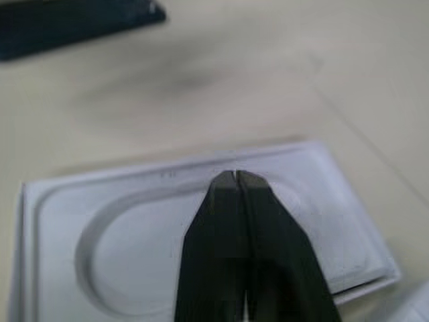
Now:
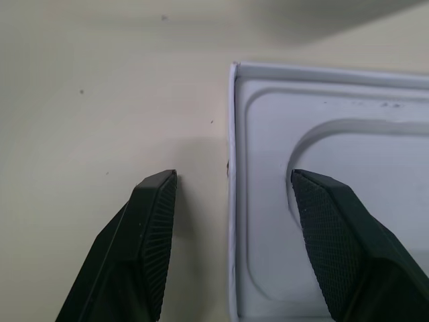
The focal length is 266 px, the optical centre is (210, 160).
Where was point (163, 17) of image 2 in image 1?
out of view
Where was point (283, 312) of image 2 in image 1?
out of view
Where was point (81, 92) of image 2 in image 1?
out of view
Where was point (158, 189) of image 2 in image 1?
on the gripper
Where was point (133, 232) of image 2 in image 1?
on the gripper
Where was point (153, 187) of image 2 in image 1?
on the gripper
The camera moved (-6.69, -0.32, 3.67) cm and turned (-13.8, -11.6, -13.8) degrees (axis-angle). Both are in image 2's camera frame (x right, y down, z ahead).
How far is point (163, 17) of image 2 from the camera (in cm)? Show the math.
Same point in image 1: out of view, so can't triangulate
Depth by eye ≈ 13.4 cm
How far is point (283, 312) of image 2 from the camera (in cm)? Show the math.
Same point in image 1: out of view, so can't triangulate
Depth by eye ≈ 9.1 cm
